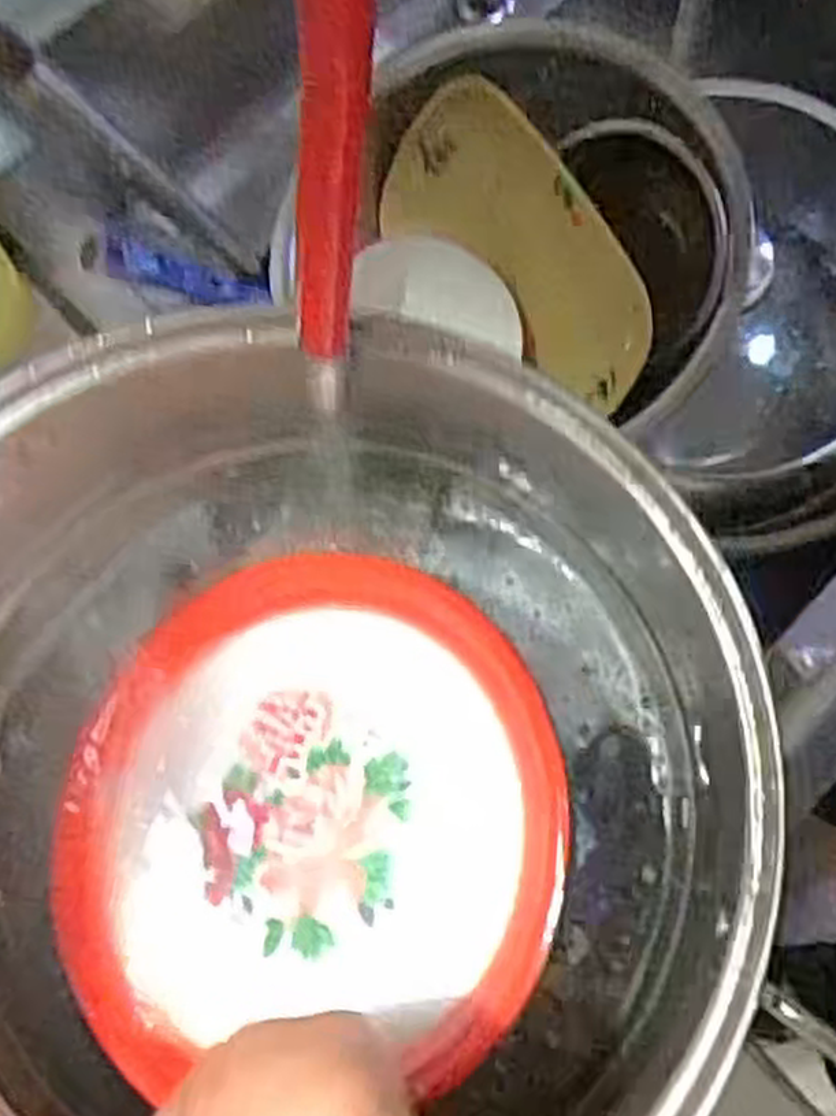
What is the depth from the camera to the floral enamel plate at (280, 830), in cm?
47.2
